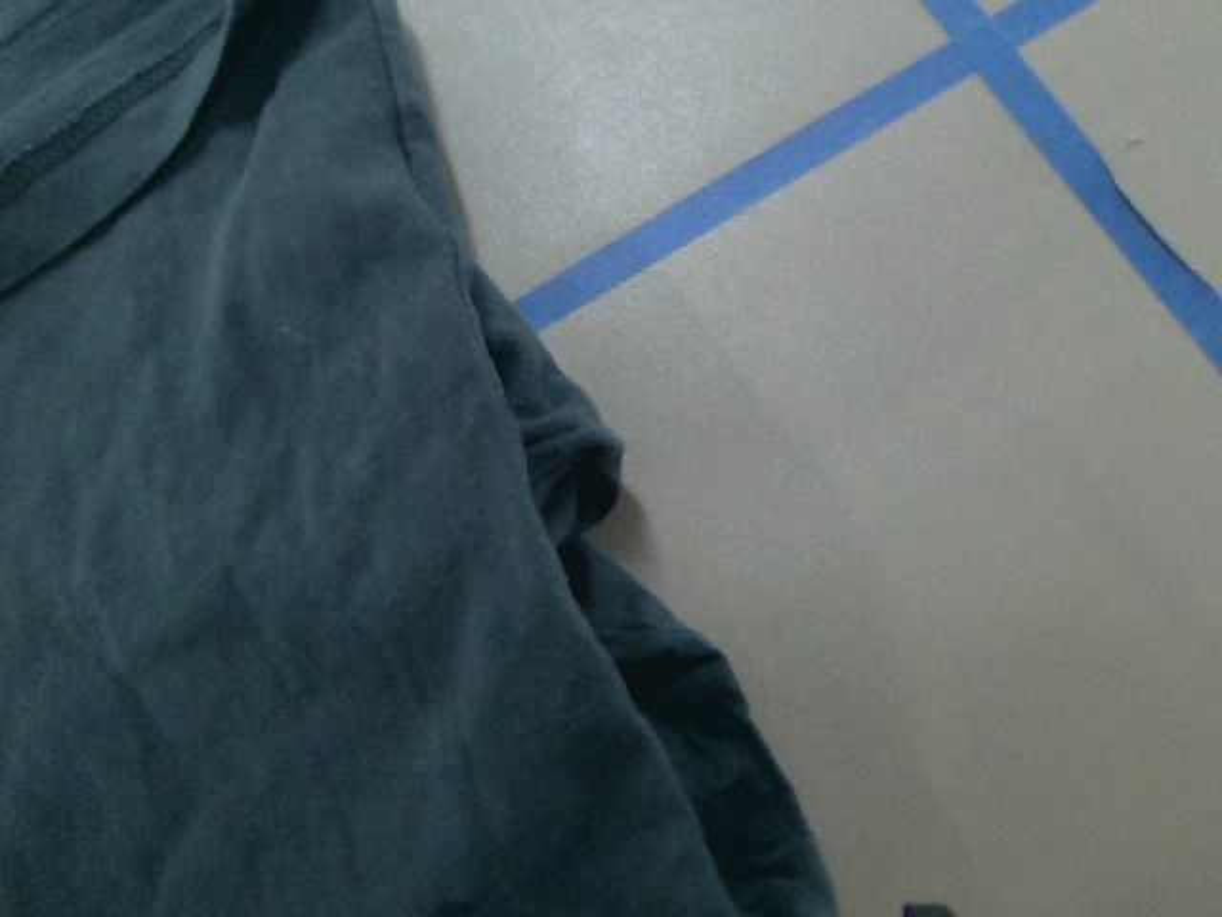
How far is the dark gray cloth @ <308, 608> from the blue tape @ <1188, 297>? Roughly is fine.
around 0.19 m
